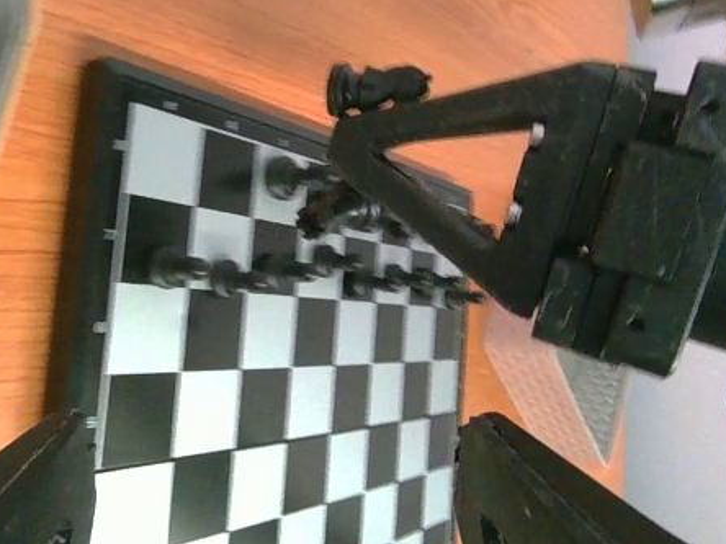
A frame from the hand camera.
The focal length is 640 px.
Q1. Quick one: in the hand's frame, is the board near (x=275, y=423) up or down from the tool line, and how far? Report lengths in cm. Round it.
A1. down by 13 centimetres

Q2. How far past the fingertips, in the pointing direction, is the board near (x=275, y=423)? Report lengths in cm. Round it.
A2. ~14 centimetres

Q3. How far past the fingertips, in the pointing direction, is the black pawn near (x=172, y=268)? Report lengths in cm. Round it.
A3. ~13 centimetres

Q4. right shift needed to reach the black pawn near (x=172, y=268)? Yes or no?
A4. no

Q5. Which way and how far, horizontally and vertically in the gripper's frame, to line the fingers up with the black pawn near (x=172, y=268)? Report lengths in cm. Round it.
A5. left by 4 centimetres / down by 4 centimetres

